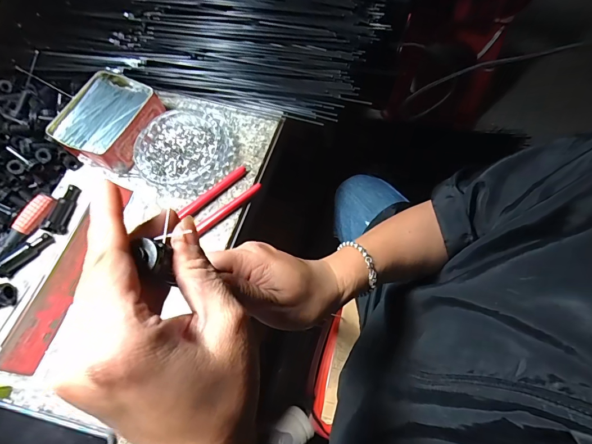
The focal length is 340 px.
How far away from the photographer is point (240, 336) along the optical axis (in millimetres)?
154

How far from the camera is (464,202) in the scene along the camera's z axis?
0.33 meters

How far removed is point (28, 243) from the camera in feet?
1.47

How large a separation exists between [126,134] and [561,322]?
0.53 m

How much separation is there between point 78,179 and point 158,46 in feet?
0.74

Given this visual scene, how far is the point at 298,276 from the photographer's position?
0.24 m

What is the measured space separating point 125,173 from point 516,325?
48.6 cm

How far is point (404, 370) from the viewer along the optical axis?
0.31 metres

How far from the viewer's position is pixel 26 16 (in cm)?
53.5

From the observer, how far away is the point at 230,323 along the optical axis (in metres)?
0.15

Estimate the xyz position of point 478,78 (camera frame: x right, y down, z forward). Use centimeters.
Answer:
(66.3, -51.8, 118.1)

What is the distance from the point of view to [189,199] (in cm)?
46.1

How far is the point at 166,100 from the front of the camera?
53.9cm

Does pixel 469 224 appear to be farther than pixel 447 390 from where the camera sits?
Yes

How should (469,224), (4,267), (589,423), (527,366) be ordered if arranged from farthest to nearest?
(4,267) → (469,224) → (527,366) → (589,423)

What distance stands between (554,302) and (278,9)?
0.51 meters

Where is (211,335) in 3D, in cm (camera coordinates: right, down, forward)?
(-3.6, 4.9, 15.0)

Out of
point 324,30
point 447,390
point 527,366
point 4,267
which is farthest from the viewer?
point 324,30

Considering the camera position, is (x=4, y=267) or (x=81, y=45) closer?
(x=4, y=267)

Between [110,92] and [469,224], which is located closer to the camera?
[469,224]

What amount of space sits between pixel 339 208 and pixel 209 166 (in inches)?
12.85

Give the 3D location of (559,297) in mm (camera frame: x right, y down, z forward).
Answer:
(167, 48, 203)

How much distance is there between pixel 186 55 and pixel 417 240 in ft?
1.39
